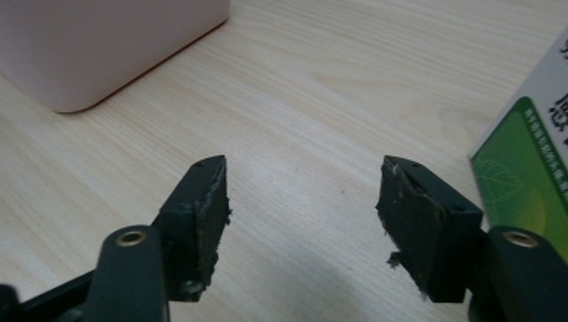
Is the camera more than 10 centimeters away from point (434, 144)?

yep

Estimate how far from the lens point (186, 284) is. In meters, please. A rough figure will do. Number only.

0.07

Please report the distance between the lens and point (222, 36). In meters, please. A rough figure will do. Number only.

0.23

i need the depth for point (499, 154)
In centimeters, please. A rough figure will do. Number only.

14

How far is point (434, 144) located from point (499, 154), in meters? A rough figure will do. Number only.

0.04

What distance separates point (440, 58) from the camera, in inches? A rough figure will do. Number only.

8

